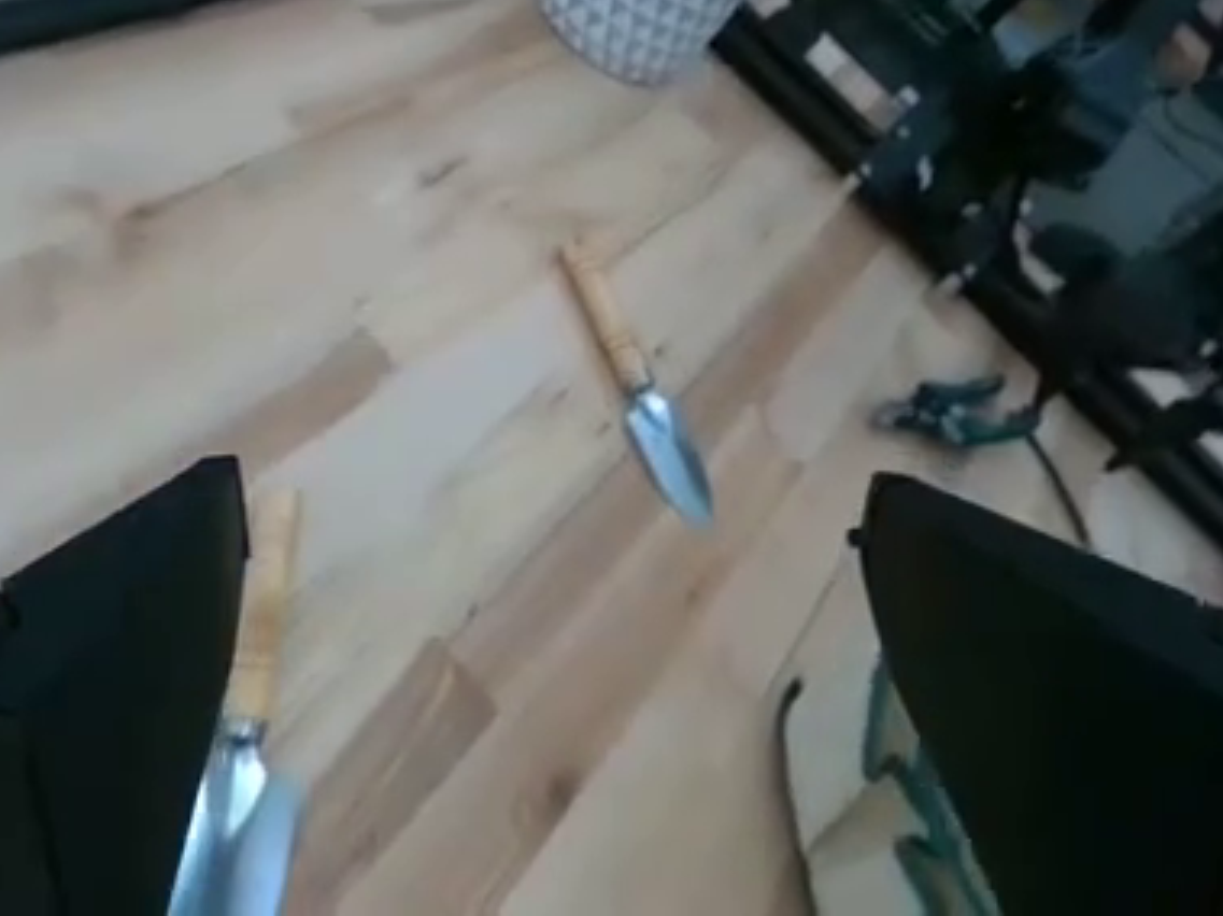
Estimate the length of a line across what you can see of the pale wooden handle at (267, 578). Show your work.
Physical span ≈ 8.7 cm
Endpoints: (248, 721), (280, 492)
Span in pixels = √((280 − 248)² + (721 − 492)²) = 231 px
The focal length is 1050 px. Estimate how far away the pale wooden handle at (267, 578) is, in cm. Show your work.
Distance from the camera = focal length × physical span / span in pixels = 1050 × 8.7 / 231 = 39.5 cm
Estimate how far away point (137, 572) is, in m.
0.078
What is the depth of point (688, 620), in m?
0.487
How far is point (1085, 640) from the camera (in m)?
0.073
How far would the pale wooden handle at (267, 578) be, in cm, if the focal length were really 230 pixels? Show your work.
Distance from the camera = focal length × physical span / span in pixels = 230 × 8.7 / 231 = 8.7 cm
